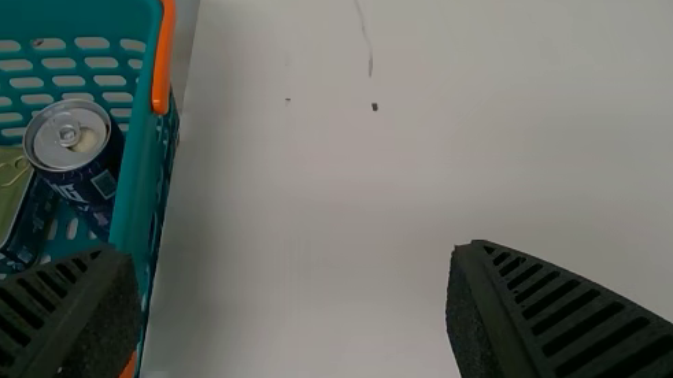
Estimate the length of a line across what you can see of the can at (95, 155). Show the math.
Real size ≈ 5.4 cm
Edges: (57, 191), (120, 132)
Size in the image = √((120 − 57)² + (191 − 132)²) = 86 px
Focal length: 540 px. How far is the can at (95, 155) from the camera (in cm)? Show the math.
Depth = focal length × real size ÷ size in the image = 540 × 5.4 ÷ 86 = 33.9 cm
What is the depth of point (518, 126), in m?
0.349
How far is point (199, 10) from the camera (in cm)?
40.2
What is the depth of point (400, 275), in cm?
30.4
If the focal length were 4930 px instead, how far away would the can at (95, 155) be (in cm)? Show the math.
Depth = focal length × real size ÷ size in the image = 4930 × 5.4 ÷ 86 = 309.6 cm
